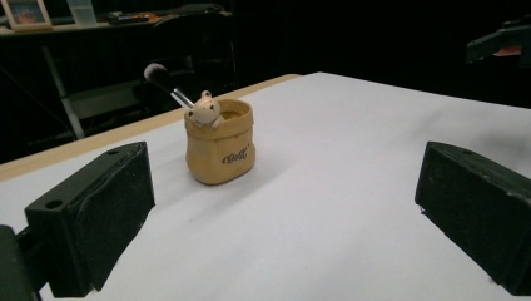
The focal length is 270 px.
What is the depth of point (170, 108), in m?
1.193
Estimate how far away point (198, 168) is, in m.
0.307
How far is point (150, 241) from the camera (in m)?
0.246
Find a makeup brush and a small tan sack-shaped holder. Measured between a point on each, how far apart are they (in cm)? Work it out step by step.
Makeup brush: pixel (167, 84), depth ≈ 28.4 cm
Small tan sack-shaped holder: pixel (222, 151), depth ≈ 29.6 cm
Offset in the image plane ≈ 8.9 cm
Depth offset = 29.6 − 28.4 = 1.2 cm
Distance = √(offset in the image plane² + depth offset²) = √(8.9² + 1.2²) = 9.0 cm
